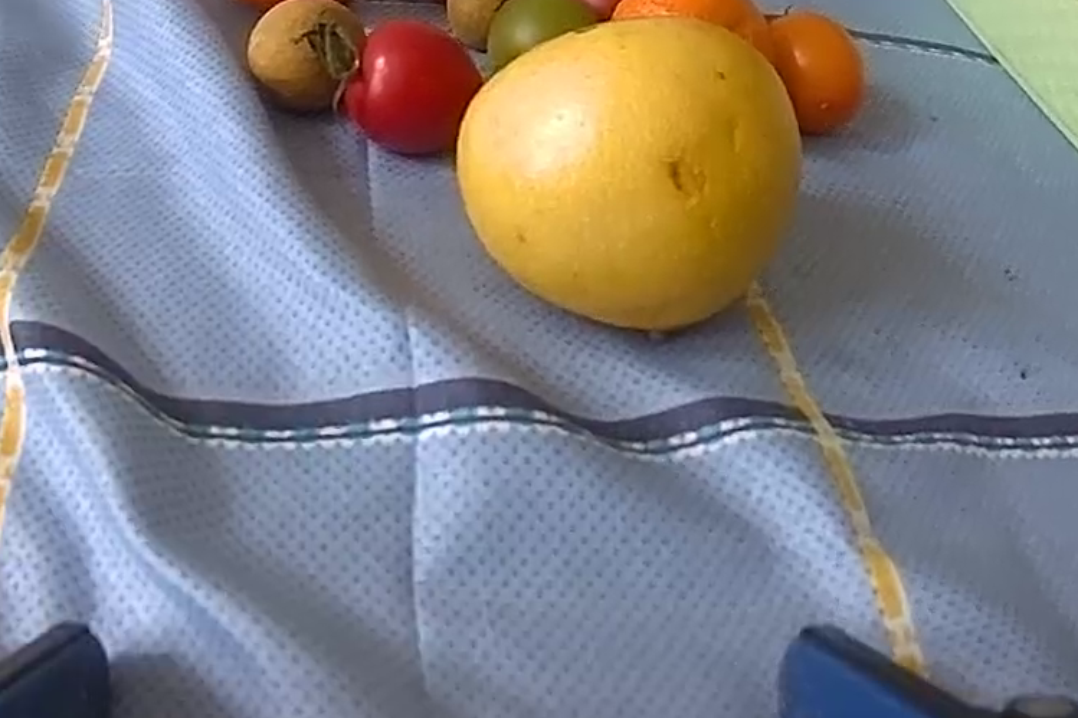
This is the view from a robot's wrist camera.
Which edge should a side-to-side scan start from, right or left, if the small brown fruit located at (x=307, y=39) is meant to come ahead of the yellow fruit located at (x=628, y=169)?
=> left
Viewed from the camera, which direction does the yellow fruit located at (x=628, y=169) move if it trades places with the small brown fruit located at (x=307, y=39): right or left?
=> left
Sweeping your gaze down the frame from its upper edge, which would you notice first, the small brown fruit located at (x=307, y=39) or the yellow fruit located at (x=628, y=169)?
=> the small brown fruit
